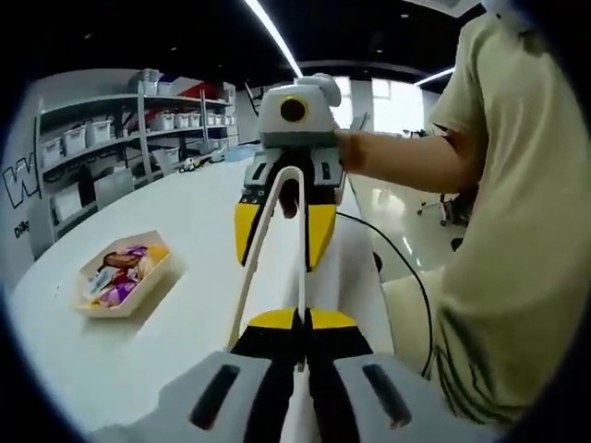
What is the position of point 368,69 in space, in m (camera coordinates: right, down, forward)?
(1.869, -4.095, 3.836)

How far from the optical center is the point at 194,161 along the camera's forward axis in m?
1.137

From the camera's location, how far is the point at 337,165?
170 mm

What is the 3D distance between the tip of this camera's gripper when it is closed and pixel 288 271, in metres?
0.114

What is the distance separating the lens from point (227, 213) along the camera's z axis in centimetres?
41.8

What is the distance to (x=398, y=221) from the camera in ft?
6.670

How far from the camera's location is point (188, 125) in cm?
256.5

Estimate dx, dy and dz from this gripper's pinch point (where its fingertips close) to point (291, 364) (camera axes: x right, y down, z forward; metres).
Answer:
(0.000, 0.001, -0.068)

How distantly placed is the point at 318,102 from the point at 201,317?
24.4cm

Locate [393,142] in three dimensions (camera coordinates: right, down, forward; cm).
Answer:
(14.0, -11.7, 24.9)

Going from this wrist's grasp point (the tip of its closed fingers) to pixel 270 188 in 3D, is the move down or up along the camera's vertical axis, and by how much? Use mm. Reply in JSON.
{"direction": "up", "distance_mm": 78}

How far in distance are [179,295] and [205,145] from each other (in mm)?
3699

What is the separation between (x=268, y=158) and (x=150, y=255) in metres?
0.218

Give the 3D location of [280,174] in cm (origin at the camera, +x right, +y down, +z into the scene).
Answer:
(-1.5, -3.7, 15.1)

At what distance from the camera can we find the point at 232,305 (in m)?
0.188

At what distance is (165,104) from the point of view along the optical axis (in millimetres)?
2144

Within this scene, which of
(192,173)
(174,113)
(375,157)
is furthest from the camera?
(174,113)

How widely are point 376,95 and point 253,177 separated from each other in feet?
18.409

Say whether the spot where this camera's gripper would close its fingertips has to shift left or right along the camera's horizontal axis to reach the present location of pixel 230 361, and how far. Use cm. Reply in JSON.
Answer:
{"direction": "left", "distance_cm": 2.1}

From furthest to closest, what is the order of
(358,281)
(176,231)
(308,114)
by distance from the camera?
(176,231), (358,281), (308,114)

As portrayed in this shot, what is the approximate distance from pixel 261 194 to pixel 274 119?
0.076 meters

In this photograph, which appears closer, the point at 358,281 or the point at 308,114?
the point at 308,114

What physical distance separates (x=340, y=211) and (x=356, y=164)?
0.454 ft

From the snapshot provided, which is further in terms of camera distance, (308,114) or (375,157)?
(375,157)

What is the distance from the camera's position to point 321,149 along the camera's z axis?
0.187 meters

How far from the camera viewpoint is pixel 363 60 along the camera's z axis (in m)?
3.342
